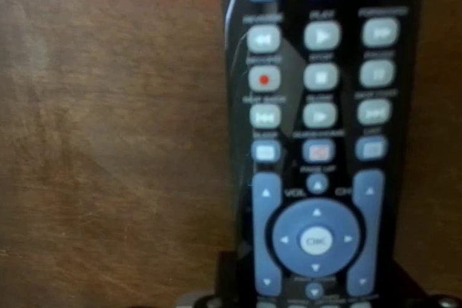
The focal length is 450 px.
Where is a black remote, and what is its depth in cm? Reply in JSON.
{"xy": [320, 48], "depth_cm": 11.4}
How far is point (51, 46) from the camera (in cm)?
18.2
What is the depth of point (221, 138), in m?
0.187
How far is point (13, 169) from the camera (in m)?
0.194
